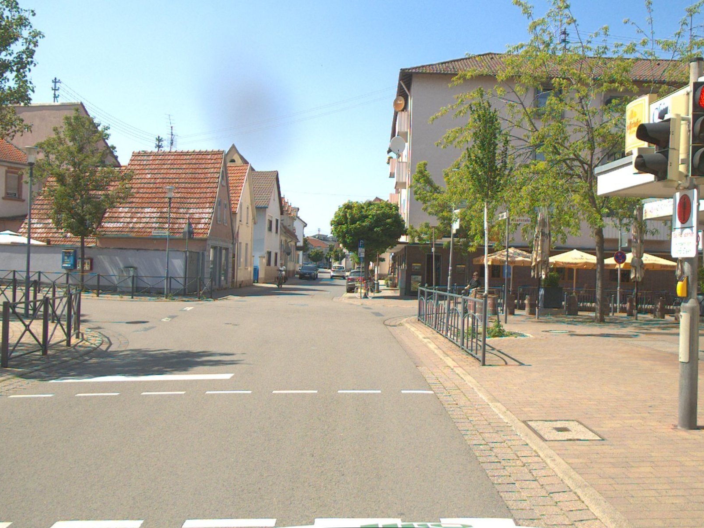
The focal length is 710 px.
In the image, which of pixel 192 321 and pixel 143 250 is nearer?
pixel 192 321

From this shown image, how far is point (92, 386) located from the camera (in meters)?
8.93

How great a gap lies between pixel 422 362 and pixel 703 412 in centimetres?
485

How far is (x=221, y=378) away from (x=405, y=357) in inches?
134

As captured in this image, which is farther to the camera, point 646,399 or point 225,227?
point 225,227

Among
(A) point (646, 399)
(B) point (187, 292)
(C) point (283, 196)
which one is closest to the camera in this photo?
(A) point (646, 399)

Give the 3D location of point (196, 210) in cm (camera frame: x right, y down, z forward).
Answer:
(-838, -278, 3883)

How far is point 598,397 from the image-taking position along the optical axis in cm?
777

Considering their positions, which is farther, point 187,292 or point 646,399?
point 187,292

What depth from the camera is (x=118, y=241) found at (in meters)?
39.0

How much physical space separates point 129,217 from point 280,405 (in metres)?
34.1

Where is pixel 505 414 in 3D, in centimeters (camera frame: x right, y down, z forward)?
(154, 144, 708)

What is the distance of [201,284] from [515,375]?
29.3 metres

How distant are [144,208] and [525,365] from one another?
108ft

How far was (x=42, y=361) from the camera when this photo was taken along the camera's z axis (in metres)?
11.4

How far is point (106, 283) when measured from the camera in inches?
1360

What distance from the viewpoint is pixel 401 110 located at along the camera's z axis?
4125 cm

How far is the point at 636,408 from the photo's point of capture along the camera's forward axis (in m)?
7.16

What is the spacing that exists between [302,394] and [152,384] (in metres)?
2.14

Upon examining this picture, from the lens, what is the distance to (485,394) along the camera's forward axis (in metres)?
8.21

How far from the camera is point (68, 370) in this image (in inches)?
430

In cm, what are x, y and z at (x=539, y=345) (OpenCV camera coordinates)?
(344, 143, 1295)

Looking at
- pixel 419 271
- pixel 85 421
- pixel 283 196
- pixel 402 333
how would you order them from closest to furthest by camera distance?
pixel 85 421 < pixel 402 333 < pixel 419 271 < pixel 283 196
